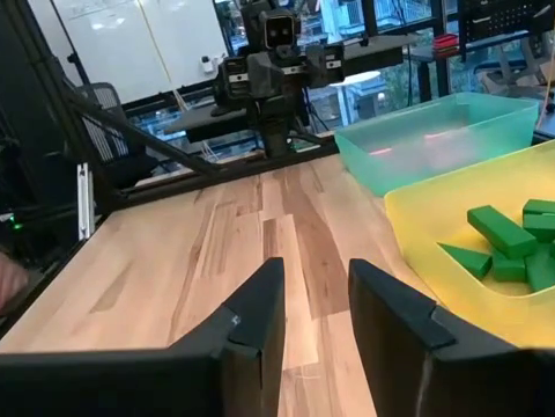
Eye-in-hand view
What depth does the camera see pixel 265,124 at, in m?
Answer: ~0.722 m
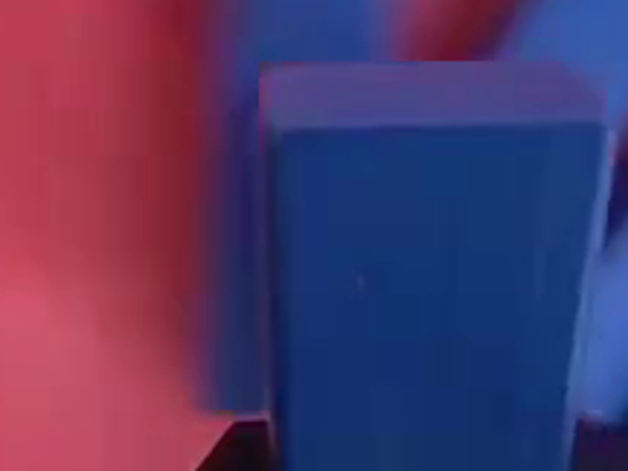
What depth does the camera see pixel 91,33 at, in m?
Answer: ~0.152 m
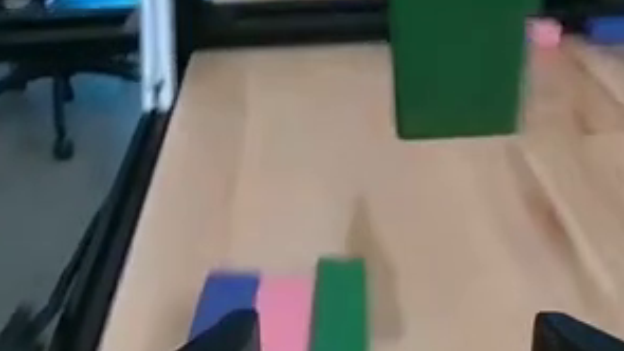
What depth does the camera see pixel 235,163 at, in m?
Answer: ~0.428 m
